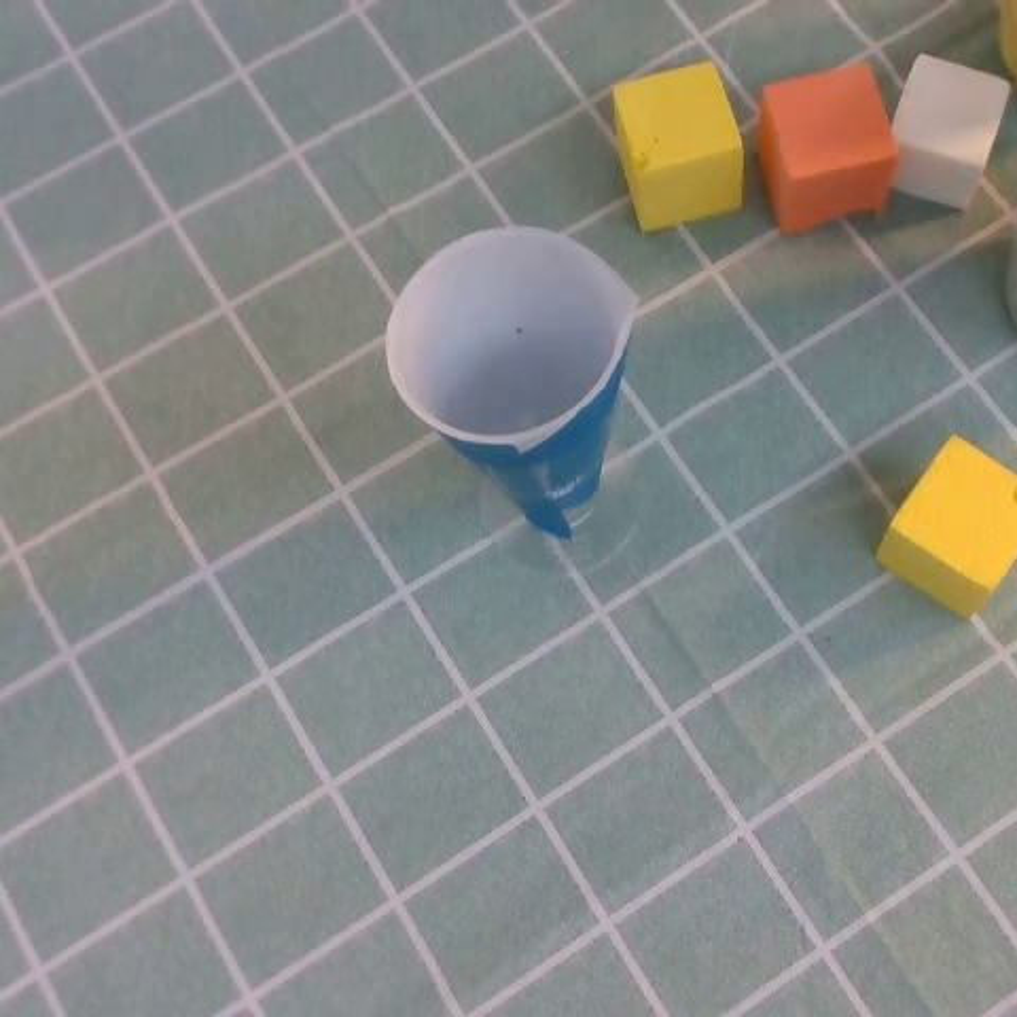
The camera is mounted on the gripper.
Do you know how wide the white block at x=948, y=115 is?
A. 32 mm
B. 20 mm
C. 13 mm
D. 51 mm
A
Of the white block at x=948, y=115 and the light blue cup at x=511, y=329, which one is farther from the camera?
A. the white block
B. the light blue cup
A
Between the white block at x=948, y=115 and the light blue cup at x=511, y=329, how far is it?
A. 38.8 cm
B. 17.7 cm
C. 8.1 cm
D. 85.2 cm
B
